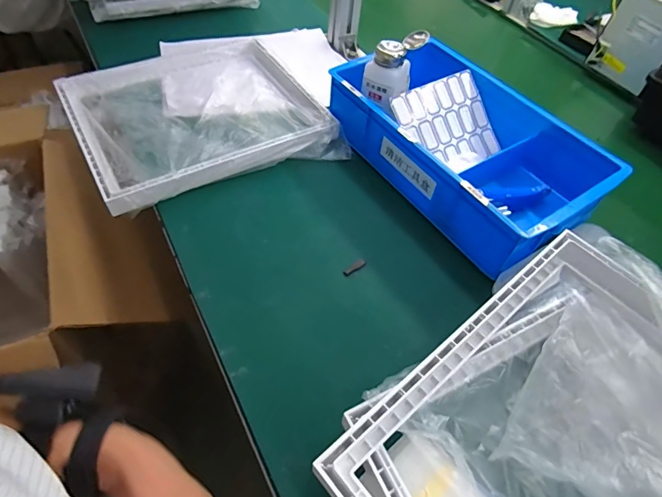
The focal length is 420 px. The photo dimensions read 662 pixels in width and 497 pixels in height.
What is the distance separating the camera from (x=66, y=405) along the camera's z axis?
0.334m

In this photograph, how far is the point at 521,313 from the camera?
1.270ft

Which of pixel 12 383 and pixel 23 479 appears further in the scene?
pixel 12 383

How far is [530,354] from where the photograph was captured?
0.377 metres

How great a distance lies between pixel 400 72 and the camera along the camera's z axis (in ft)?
1.792

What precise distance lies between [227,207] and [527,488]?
0.416 meters

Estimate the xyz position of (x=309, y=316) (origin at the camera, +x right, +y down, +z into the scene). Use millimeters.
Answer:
(-23, 72, 444)

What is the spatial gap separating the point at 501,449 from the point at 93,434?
31.9 cm

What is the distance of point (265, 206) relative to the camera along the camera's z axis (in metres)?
0.531

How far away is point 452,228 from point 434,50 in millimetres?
296

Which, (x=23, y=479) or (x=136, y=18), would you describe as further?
(x=136, y=18)

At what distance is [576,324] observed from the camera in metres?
0.383

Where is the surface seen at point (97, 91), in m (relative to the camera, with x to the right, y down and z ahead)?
(-0.355, -0.239, 0.640)

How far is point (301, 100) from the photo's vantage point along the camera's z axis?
642mm

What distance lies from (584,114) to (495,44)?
29.3 centimetres

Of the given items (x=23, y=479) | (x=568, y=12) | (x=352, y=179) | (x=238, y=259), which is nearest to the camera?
(x=23, y=479)

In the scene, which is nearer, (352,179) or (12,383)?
(12,383)

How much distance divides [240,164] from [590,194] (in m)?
0.413

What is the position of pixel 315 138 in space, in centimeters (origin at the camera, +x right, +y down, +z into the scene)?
(-2.2, -15.3, 58.4)

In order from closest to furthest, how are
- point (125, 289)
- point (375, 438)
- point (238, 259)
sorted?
point (375, 438) → point (238, 259) → point (125, 289)

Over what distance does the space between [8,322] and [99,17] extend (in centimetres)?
58.6

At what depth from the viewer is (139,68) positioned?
66.4cm

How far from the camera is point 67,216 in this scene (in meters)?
0.664
